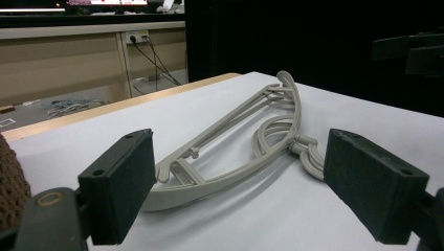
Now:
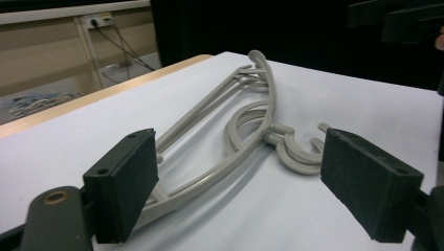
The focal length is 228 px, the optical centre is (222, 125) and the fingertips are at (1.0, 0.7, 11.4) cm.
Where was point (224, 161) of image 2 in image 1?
[252, 161]
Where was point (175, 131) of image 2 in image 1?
[208, 134]
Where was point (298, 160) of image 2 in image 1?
[321, 169]
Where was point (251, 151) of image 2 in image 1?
[277, 157]
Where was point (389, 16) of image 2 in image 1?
[411, 51]
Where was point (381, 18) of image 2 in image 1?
[405, 53]
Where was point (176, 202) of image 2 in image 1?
[212, 187]
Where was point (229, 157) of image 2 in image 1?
[257, 158]
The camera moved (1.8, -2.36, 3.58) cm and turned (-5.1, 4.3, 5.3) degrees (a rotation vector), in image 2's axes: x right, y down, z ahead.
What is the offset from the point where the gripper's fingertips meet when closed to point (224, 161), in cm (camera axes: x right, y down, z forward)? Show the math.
Match in image 1: (252, 161)
Lens distortion: small
Corrected for the turn = (252, 161) rotated by (5.1, -4.3, -5.3) degrees = (237, 138)
Parallax in y = 138 - 161 = -23 px
Pixels from centre = 138 - 125 = 13 px
Depth = (focal length * move down - pixels from centre * move ahead) / parallax = (228 * (-2.36) - 13 * 3.58) / (-23) = (-538.08 - 46.54) / (-23) = -584.62 / (-23) = 25.4 cm
Right of the camera = (x - centre x) * depth / focal length = (224 - 222) * 25.4 / 228 = 0.2 cm
Down from the camera = (y - centre y) * depth / focal length = (161 - 125) * 25.4 / 228 = 4.0 cm
Offset = (right, down, depth) - fingertips = (0.2, 4.0, 25.4) - (1.0, 0.7, 11.4) = (-0.8, 3.3, 14.0) cm
Is that point where the fingertips would close? no
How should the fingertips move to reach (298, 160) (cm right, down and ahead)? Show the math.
Match in image 1: (321, 169)
Lens distortion: small
Corrected for the turn = (321, 169) rotated by (5.1, -4.3, -5.3) degrees = (303, 139)
Parallax in y = 139 - 160 = -21 px
Pixels from centre = 139 - 125 = 14 px
Depth = (focal length * move down - pixels from centre * move ahead) / parallax = (228 * (-2.36) - 14 * 3.58) / (-21) = (-538.08 - 50.12) / (-21) = -588.2 / (-21) = 28.0 cm
Right of the camera ≈ 9.5 cm
Down from the camera ≈ 4.3 cm
Offset = (right, down, depth) - fingertips = (9.5, 4.3, 28.0) - (1.0, 0.7, 11.4) = (8.5, 3.6, 16.6) cm
Is that point where the fingertips would close? no
